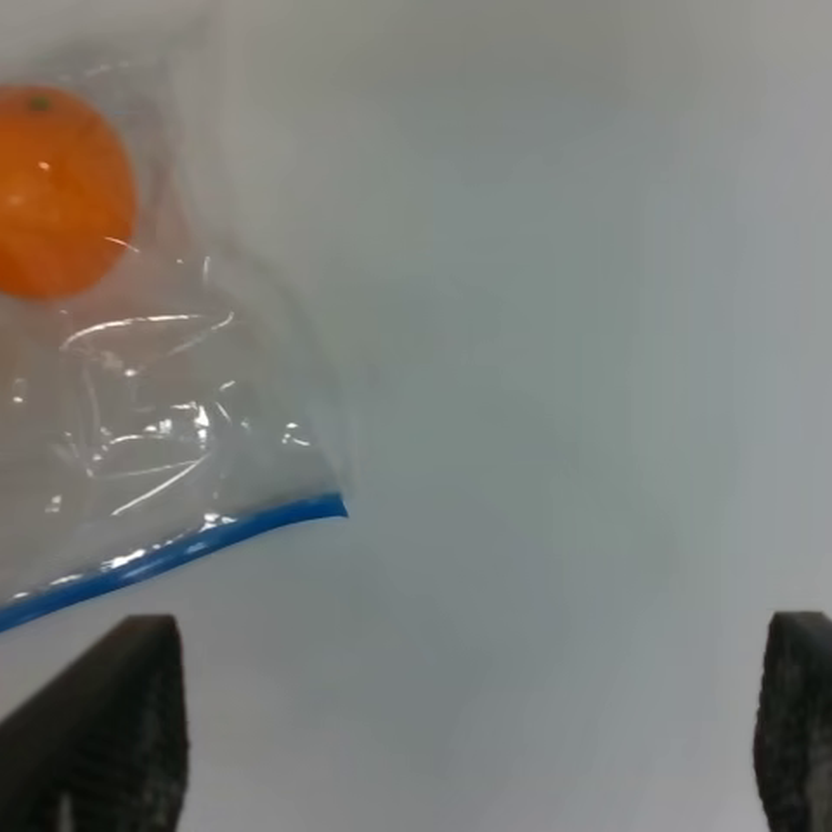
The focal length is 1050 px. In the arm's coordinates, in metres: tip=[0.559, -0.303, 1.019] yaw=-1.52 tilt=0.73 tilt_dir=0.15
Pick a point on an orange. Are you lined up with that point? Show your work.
Orange: at (26, 172)
Going straight down, the gripper lands at: (483, 749)
Offset right in the picture: about -0.152 m
Offset up in the picture: about 0.189 m
Picture right, in the arm's axes = (cos(yaw), sin(yaw)) = (cos(-1.52), sin(-1.52)) = (0.051, -0.999)
Picture up, in the arm's axes = (-sin(yaw), cos(yaw)) = (0.999, 0.051)
Move = offset right * picture right + offset up * picture up = -0.152 * (0.051, -0.999) + 0.189 * (0.999, 0.051) = (0.181, 0.161) m
New position = tip + move = (0.559, -0.303) + (0.181, 0.161) = (0.740, -0.142) m
Length of the move = sqrt(0.181^2 + 0.161^2) = 0.242 m
Lined up (within 0.02 m)? 0.242 >= 0.02, so no
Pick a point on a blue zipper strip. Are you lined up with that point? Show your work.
Blue zipper strip: at (215, 538)
Going straight down, the gripper lands at: (483, 749)
Offset right in the picture: about -0.100 m
Offset up in the picture: about 0.077 m
Picture right, in the arm's axes = (cos(yaw), sin(yaw)) = (cos(-1.52), sin(-1.52)) = (0.051, -0.999)
Picture up, in the arm's axes = (-sin(yaw), cos(yaw)) = (0.999, 0.051)
Move = offset right * picture right + offset up * picture up = -0.100 * (0.051, -0.999) + 0.077 * (0.999, 0.051) = (0.072, 0.104) m
New position = tip + move = (0.559, -0.303) + (0.072, 0.104) = (0.631, -0.199) m
Length of the move = sqrt(0.072^2 + 0.104^2) = 0.126 m
Lined up (within 0.02 m)? 0.126 >= 0.02, so no
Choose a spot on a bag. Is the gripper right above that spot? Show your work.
Bag: at (96, 423)
Going straight down, the gripper lands at: (483, 749)
Offset right in the picture: about -0.148 m
Offset up in the picture: about 0.123 m
Picture right, in the arm's axes = (cos(yaw), sin(yaw)) = (cos(-1.52), sin(-1.52)) = (0.051, -0.999)
Picture up, in the arm's axes = (-sin(yaw), cos(yaw)) = (0.999, 0.051)
Move = offset right * picture right + offset up * picture up = -0.148 * (0.051, -0.999) + 0.123 * (0.999, 0.051) = (0.115, 0.154) m
New position = tip + move = (0.559, -0.303) + (0.115, 0.154) = (0.674, -0.149) m
Length of the move = sqrt(0.115^2 + 0.154^2) = 0.192 m
Lined up (within 0.02 m)? 0.192 >= 0.02, so no
